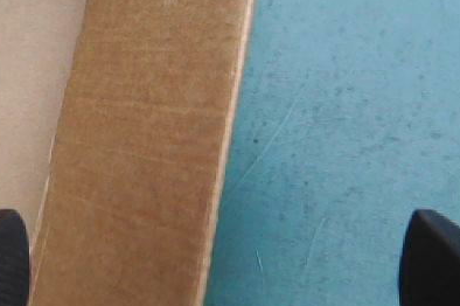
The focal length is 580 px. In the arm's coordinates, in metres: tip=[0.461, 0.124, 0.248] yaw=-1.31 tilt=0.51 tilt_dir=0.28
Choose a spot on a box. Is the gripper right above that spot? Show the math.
Box: pixel (39, 64)
Where the gripper would land: (211, 236)
Gap right in the picture ≈ -0.087 m
Gap up in the picture ≈ 0.071 m
Picture right, in the arm's axes = (cos(yaw), sin(yaw)) = (cos(-1.31), sin(-1.31)) = (0.258, -0.966)
Picture up, in the arm's axes = (-sin(yaw), cos(yaw)) = (0.966, 0.258)
Move = gap right * picture right + gap up * picture up = -0.087 * (0.258, -0.966) + 0.071 * (0.966, 0.258) = (0.046, 0.102) m
New position = tip + move = (0.461, 0.124) + (0.046, 0.102) = (0.507, 0.226) m
Length of the move = sqrt(0.046^2 + 0.102^2) = 0.112 m
Lined up (within 0.02 m)? 0.112 >= 0.02, so no
